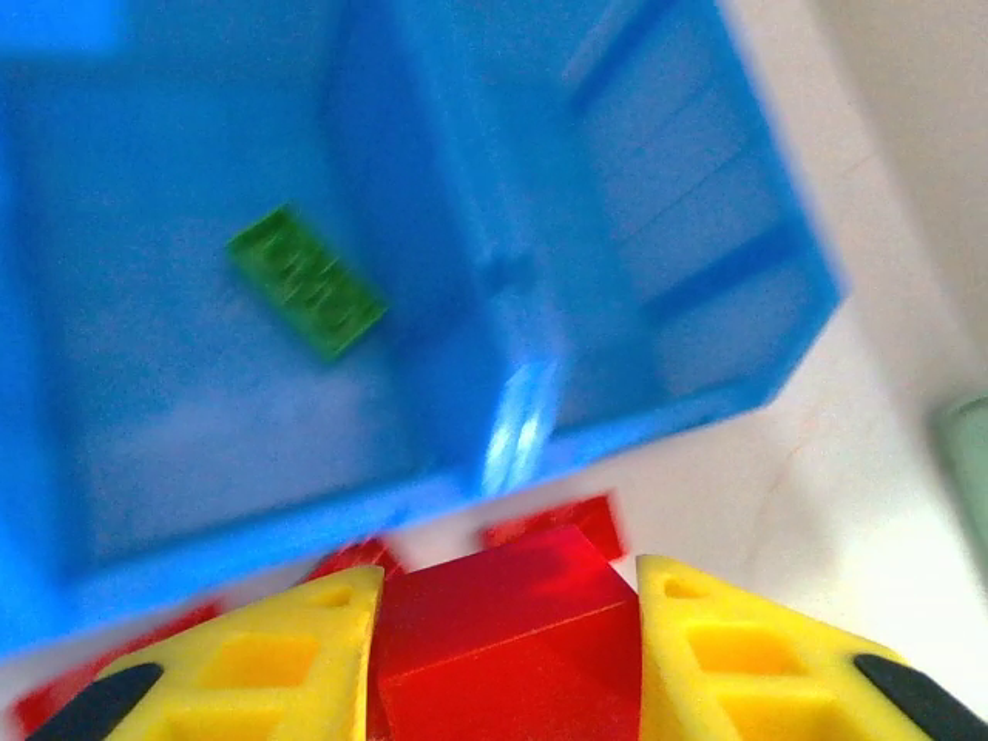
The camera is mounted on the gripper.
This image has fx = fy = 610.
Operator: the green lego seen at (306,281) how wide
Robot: about 3.2 cm
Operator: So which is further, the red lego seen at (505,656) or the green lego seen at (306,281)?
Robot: the green lego
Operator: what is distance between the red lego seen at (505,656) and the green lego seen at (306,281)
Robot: about 21.3 cm
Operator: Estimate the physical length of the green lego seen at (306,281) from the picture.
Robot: about 6.3 cm
